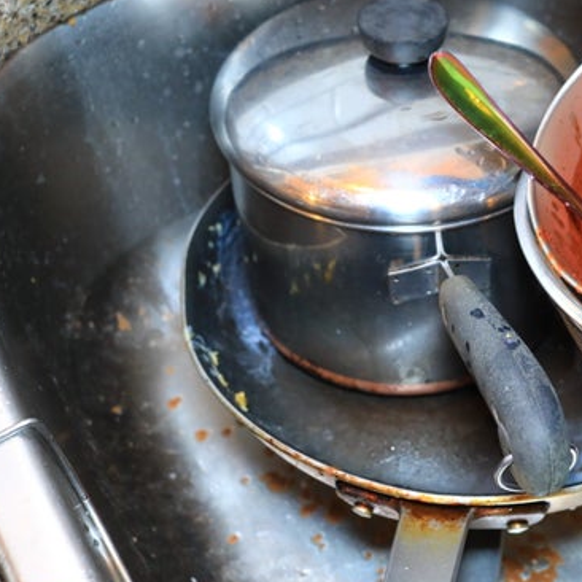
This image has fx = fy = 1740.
[INFO] distance from camera to the glass pot lid: 825 millimetres.
[INFO] measured depth of the metal spoon: 784 millimetres.
[INFO] front-most of point <143, 153>, the cooking pot at <377, 180>: The cooking pot at <377, 180>.
[INFO] point <320, 164> distance from the glass pot lid at <380, 105>: 44 millimetres.
[INFO] depth to point <449, 433>: 869 millimetres.
[INFO] range the cooking pot at <377, 180> to the metal spoon at <554, 182>: 81 millimetres.
[INFO] depth at point <349, 342>: 869 millimetres.
